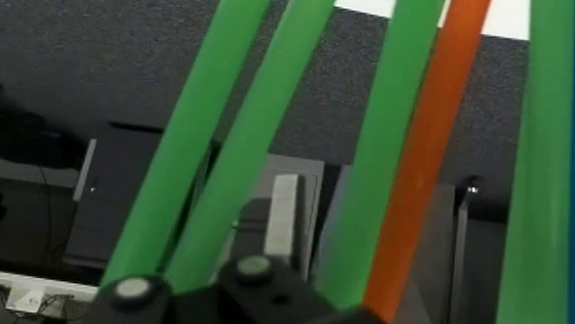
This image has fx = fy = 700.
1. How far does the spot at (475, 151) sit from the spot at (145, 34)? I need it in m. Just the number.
1.33
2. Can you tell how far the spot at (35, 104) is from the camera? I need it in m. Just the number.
3.07
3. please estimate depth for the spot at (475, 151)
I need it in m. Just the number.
2.72
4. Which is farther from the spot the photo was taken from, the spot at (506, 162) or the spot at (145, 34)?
spot at (506, 162)
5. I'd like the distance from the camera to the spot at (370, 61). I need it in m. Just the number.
2.14
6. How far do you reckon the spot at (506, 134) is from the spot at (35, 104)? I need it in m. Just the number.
1.97
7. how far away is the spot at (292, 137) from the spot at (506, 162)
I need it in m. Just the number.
0.89
